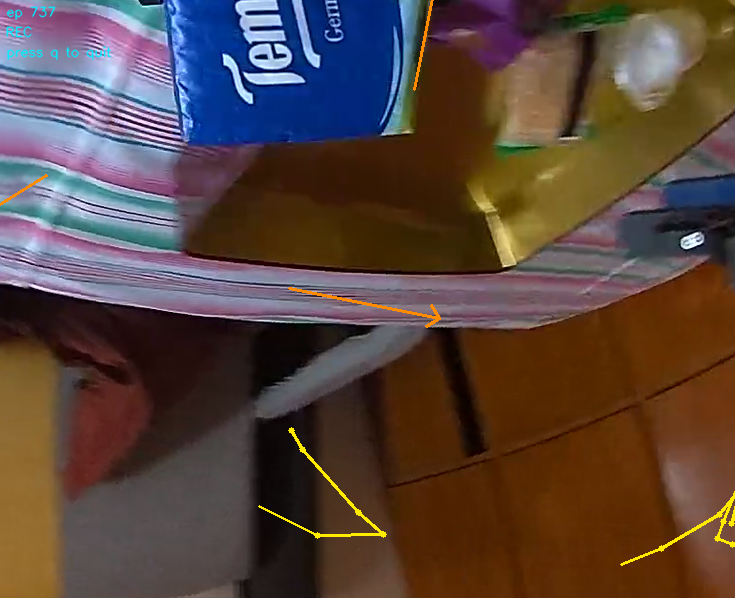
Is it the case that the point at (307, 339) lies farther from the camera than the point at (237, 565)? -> yes
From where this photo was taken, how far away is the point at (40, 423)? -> about 84 centimetres
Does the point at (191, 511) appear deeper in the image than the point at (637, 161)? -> yes
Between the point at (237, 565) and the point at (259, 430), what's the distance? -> about 29 centimetres
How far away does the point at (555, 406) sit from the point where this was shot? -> about 116 centimetres
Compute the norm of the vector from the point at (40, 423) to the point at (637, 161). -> about 90 centimetres
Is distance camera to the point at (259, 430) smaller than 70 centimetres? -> no
